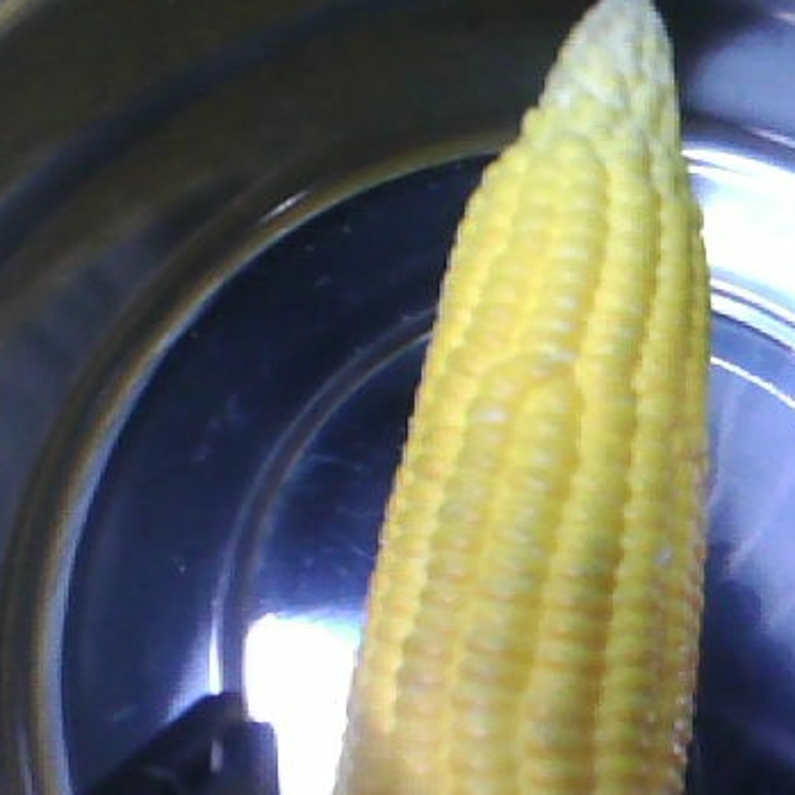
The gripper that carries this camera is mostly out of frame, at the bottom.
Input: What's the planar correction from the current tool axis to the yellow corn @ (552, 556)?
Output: left by 0.2 centimetres and up by 1.6 centimetres
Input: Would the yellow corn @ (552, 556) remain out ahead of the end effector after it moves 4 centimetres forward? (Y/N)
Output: N
